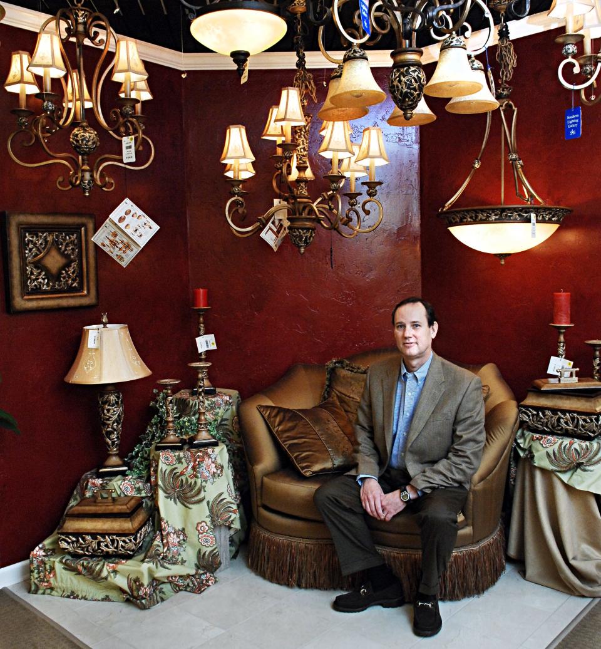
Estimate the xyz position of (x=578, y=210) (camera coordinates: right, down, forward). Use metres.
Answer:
(1.42, -0.58, 3.34)

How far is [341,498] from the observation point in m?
2.89

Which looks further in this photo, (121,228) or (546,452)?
(121,228)

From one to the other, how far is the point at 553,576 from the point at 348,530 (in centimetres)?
98

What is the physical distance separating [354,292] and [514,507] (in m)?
1.59

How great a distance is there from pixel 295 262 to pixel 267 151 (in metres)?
0.69

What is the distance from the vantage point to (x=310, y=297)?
4070mm

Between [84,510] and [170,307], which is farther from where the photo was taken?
[170,307]

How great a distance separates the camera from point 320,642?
8.59 feet

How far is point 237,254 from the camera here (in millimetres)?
4031

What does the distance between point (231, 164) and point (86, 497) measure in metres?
1.83

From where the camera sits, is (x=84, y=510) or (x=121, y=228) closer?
(x=84, y=510)

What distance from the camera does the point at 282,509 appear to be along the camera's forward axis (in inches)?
122

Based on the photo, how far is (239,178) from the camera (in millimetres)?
3131

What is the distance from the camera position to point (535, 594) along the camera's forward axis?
2918 mm

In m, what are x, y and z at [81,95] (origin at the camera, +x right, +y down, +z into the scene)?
(-0.80, -0.84, 2.39)

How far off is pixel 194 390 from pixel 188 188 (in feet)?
4.03

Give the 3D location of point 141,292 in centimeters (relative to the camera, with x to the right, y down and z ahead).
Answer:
(-92, -18, 377)

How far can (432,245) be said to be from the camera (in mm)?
4031

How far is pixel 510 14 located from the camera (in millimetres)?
3432

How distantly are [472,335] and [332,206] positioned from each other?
4.25 feet
